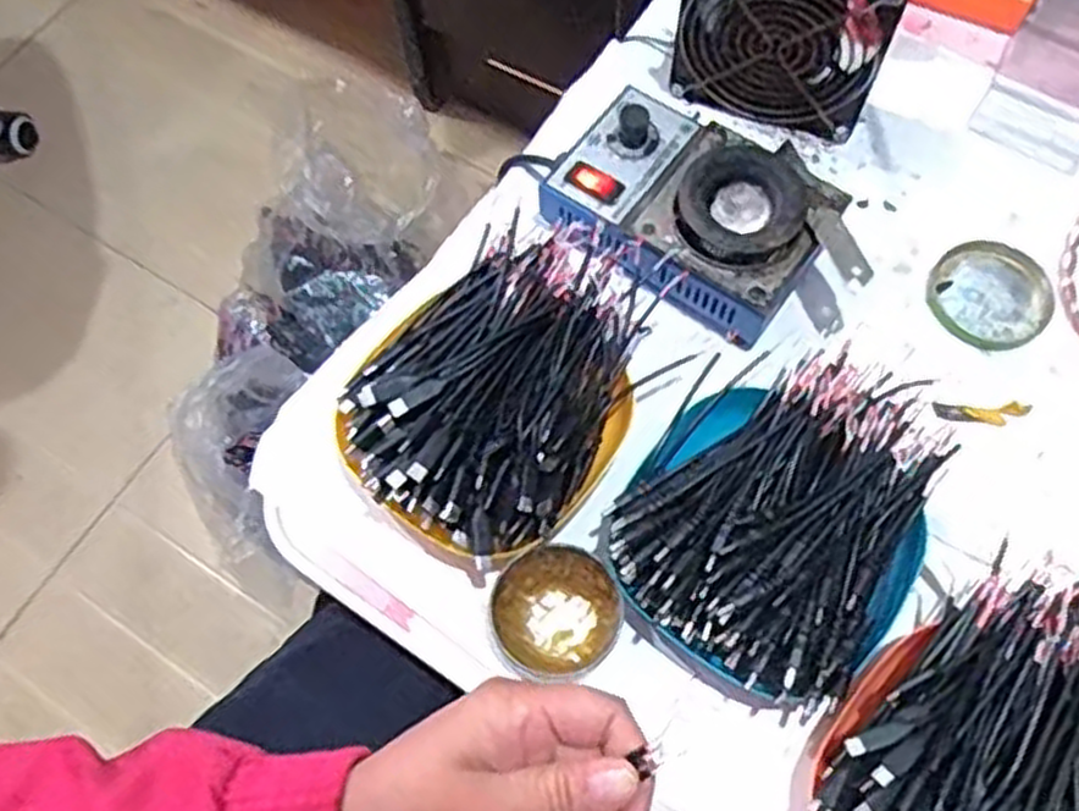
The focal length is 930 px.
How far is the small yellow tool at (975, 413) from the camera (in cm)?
50.7
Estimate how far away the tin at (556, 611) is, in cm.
45.6
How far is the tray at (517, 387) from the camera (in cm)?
48.5
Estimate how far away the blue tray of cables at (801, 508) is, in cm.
46.0
